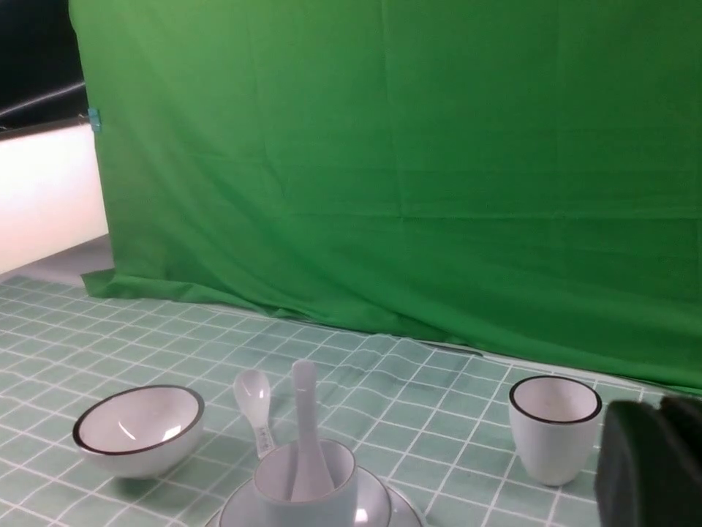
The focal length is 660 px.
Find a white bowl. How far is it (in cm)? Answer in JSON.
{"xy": [139, 429], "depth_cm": 63.0}
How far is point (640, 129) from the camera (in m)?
0.672
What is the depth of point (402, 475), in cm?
59.9
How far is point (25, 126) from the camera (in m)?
1.118
